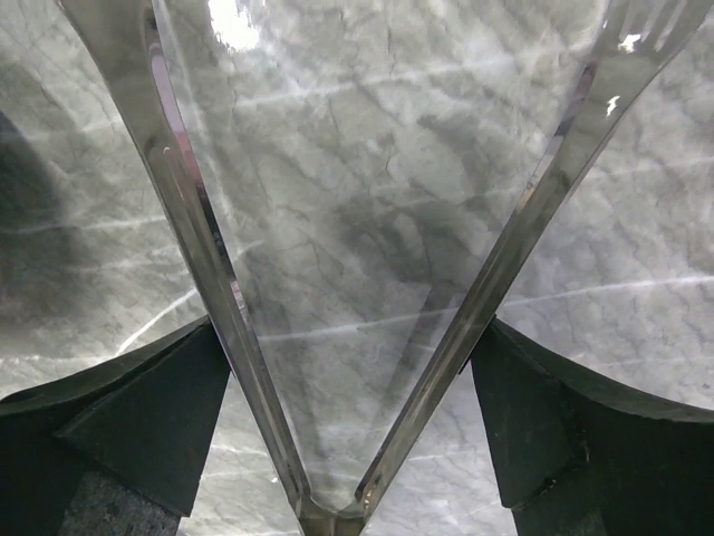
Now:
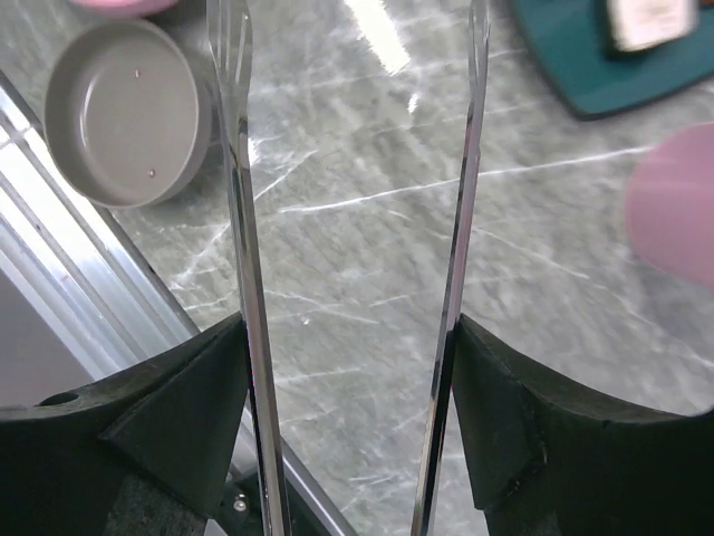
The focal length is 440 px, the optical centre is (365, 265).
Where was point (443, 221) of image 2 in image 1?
hidden
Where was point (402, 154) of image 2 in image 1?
[445, 251]
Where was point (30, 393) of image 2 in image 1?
out of view
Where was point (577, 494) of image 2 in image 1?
on the gripper
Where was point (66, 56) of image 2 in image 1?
out of view
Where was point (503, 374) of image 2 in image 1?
on the gripper
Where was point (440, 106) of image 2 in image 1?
[541, 152]
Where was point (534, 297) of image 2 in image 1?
hidden
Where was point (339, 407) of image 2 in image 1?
out of view
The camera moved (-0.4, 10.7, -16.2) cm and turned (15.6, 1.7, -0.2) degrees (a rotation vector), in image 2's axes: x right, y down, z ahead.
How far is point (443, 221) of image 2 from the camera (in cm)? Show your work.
In image 1: hidden, so can't triangulate
Depth by eye ≈ 30.7 cm
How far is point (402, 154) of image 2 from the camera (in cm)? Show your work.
In image 1: (445, 251)
Lens distortion: small
Without the rotation = (445, 251) rotated by (-15.6, -1.7, 0.2) degrees = (433, 373)
Parallax in y = 373 − 154 = 219 px
Pixels from centre = 373 − 265 = 108 px
Depth = (focal length × move down − pixels from centre × move ahead) ÷ parallax = (440 × 10.7 − 108 × (-16.2)) ÷ 219 = (4708 − (-1749.6)) ÷ 219 = 6457.6 ÷ 219 = 29.5 cm
